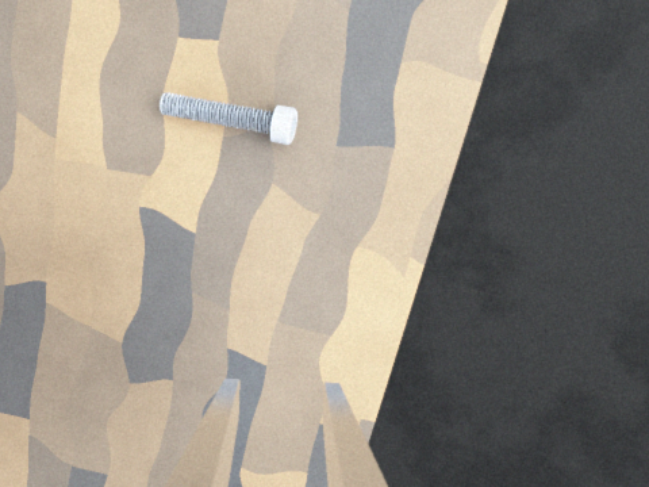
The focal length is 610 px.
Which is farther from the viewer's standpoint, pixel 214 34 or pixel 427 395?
pixel 427 395

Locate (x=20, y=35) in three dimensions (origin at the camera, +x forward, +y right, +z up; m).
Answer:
(0.219, -0.112, 0.076)

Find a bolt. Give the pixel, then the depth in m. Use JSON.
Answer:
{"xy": [233, 115], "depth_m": 0.205}

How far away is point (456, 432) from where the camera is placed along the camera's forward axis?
0.237 meters

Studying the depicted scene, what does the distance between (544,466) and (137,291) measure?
6.67 inches

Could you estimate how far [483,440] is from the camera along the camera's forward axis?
236 millimetres

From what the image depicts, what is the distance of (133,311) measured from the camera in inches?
9.61

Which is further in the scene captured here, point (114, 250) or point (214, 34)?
point (114, 250)

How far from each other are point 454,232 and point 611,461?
0.103m

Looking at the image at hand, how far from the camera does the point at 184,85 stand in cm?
21.5

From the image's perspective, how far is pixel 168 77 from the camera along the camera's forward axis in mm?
215

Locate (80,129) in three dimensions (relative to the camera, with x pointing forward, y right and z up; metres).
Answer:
(0.225, -0.092, 0.043)

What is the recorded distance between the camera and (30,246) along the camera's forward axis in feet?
0.798

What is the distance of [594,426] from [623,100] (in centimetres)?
11.4

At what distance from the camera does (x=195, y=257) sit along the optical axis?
0.764 feet

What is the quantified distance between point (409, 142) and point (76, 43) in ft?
0.408

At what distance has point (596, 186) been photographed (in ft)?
0.668
